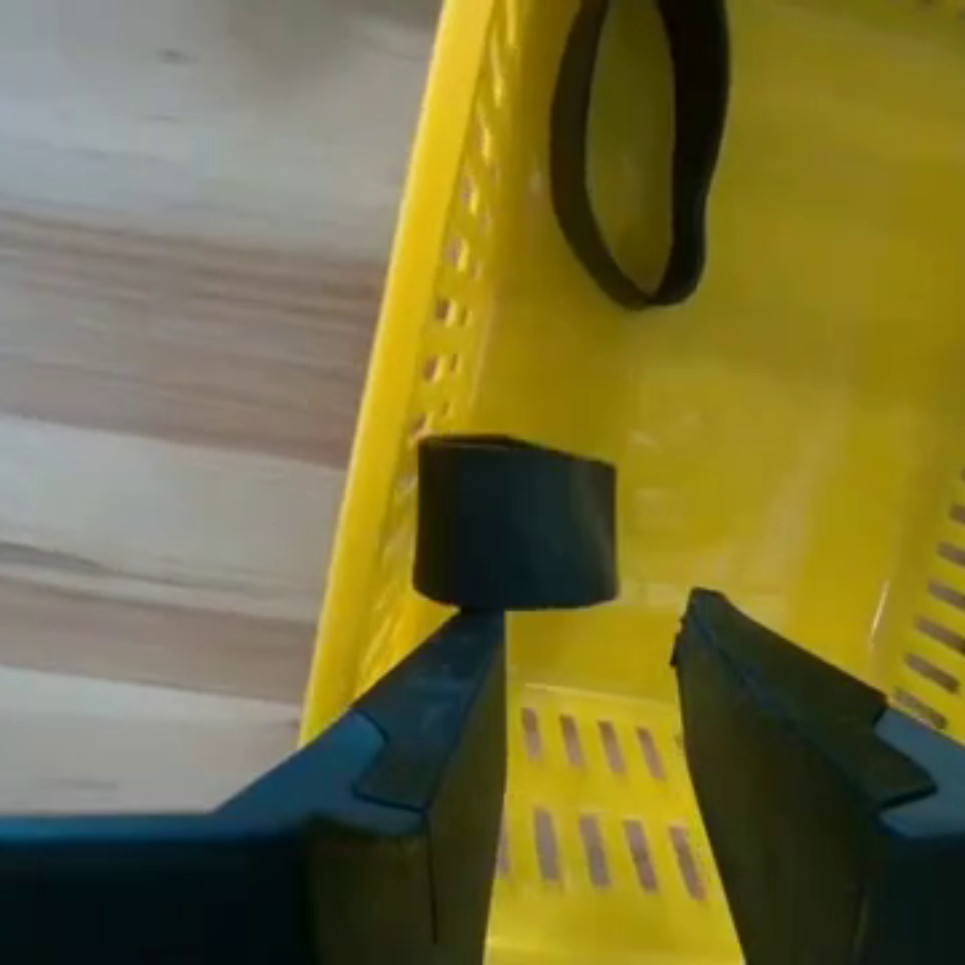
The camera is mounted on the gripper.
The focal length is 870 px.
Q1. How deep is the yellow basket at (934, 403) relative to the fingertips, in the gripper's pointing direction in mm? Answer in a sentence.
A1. The approach-axis offset between the TCP and the yellow basket at (934, 403) is 57 mm.

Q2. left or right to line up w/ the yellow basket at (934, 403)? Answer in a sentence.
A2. The lateral correction needed for the yellow basket at (934, 403) is to the right.

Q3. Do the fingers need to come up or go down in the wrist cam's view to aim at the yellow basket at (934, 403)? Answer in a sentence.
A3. Seen from the hand camera, aiming at the yellow basket at (934, 403) calls for a shift up.

